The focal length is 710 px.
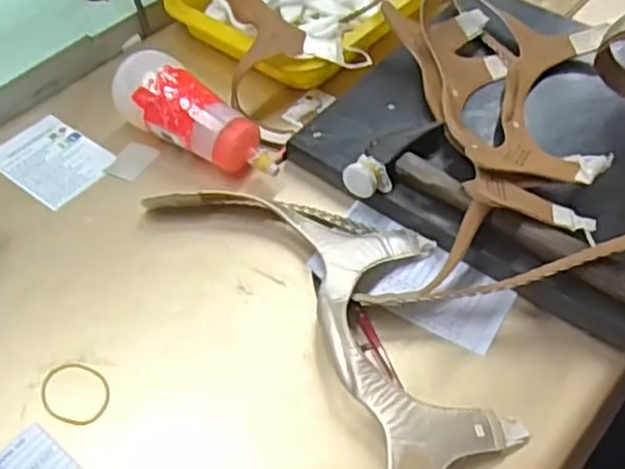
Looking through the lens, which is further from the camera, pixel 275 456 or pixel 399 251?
pixel 399 251

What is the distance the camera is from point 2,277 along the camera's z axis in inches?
20.74

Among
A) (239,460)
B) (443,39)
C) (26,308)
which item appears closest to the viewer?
(239,460)

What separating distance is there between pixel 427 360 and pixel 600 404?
0.11m

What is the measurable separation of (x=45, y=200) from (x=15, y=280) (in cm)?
7.8

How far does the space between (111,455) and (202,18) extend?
0.42 metres

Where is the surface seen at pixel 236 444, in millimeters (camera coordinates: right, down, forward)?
(-48, 133, 448)

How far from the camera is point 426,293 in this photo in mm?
497

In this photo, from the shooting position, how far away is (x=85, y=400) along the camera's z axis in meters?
0.46

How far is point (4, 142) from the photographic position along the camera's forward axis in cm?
61.4

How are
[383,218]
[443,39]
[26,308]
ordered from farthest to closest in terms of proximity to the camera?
[443,39]
[383,218]
[26,308]

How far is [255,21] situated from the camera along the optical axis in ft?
2.10

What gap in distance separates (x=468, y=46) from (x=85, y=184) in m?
0.36

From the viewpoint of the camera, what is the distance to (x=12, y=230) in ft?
1.82

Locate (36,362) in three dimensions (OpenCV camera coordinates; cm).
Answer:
(-18.8, 8.7, 47.7)

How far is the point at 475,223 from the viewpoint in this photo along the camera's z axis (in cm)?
50.9

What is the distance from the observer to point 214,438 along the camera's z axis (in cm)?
44.9

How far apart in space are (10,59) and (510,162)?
0.44 m

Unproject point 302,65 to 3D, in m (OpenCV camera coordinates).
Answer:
(-0.009, -0.148, 0.628)

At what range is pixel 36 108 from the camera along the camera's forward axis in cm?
64.4

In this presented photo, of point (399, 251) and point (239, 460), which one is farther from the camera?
point (399, 251)

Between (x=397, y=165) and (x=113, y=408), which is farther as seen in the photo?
(x=397, y=165)

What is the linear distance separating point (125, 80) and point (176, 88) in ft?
0.17
